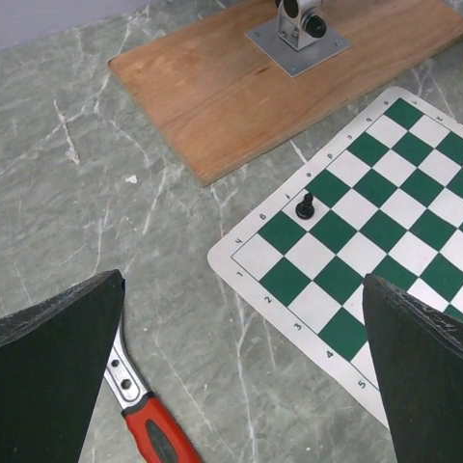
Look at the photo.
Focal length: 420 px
To come at the black pawn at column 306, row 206 from its side facing the gripper, should you approach it from its right or left, in the camera's view?
A. right
B. left
-> B. left
From the camera's view, to which side is the black pawn displaced from the gripper, left or right?
A. left
B. right
-> B. right
